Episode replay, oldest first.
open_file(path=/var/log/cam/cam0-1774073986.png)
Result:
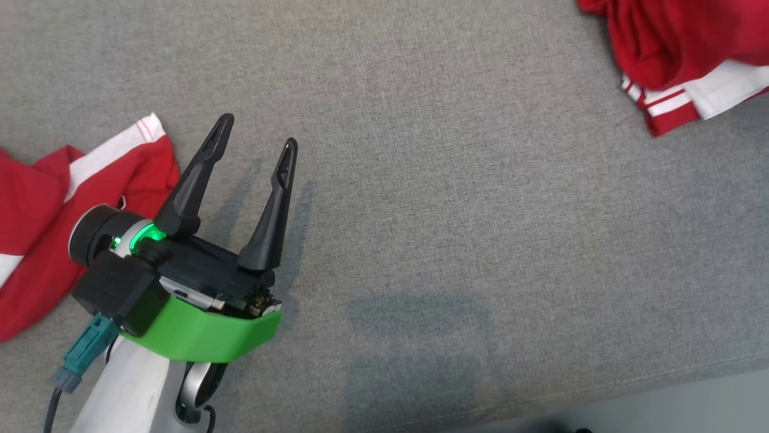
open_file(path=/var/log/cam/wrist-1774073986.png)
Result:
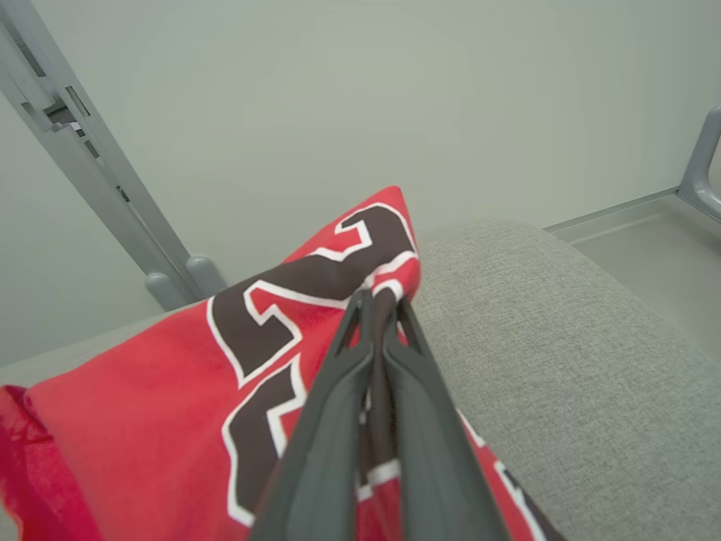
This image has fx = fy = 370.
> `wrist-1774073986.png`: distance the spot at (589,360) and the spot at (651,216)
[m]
0.758
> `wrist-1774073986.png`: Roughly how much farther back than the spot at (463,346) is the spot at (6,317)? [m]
0.327
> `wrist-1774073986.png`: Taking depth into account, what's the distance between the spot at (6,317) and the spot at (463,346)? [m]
0.695
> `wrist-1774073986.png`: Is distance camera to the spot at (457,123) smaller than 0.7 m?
Yep.
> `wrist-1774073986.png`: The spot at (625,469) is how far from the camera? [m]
0.166
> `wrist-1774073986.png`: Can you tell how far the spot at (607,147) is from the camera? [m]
0.663
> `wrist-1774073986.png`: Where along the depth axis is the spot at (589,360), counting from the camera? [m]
0.213
